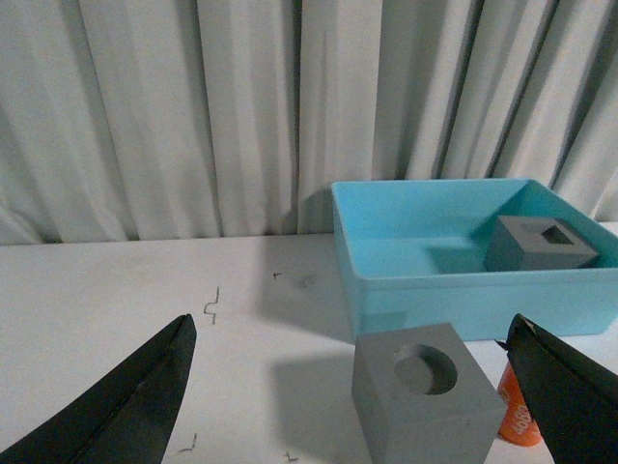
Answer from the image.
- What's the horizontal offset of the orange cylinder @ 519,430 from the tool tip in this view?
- right by 6.7 inches
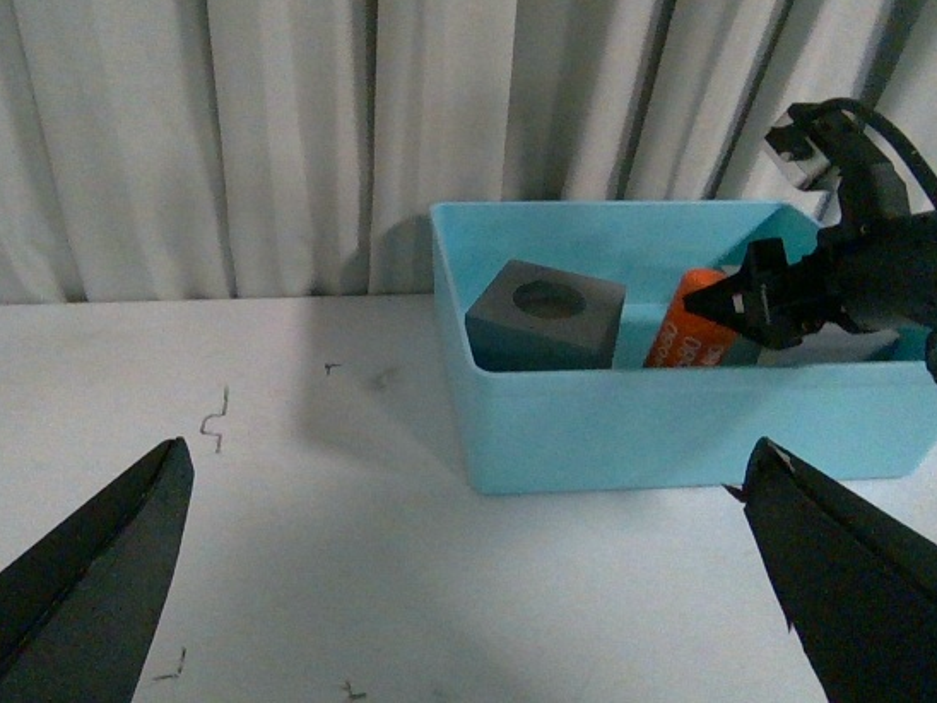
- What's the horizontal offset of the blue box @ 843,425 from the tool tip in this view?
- right by 10.4 inches
